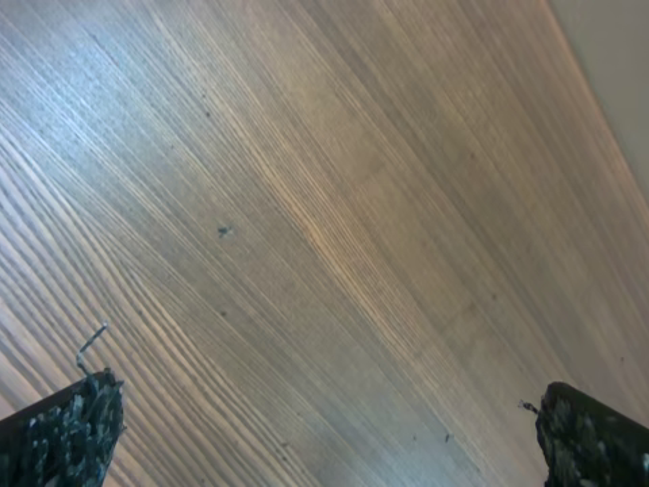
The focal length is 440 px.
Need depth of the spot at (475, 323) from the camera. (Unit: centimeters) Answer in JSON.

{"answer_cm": 43.9}

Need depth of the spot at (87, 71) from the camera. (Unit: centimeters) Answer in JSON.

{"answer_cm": 31.3}

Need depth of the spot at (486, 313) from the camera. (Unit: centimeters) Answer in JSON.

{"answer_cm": 44.4}

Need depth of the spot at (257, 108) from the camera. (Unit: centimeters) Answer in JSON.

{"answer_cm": 35.8}

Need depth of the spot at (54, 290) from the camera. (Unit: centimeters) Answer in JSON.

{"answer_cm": 30.6}

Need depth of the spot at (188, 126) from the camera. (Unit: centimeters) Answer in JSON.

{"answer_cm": 33.9}

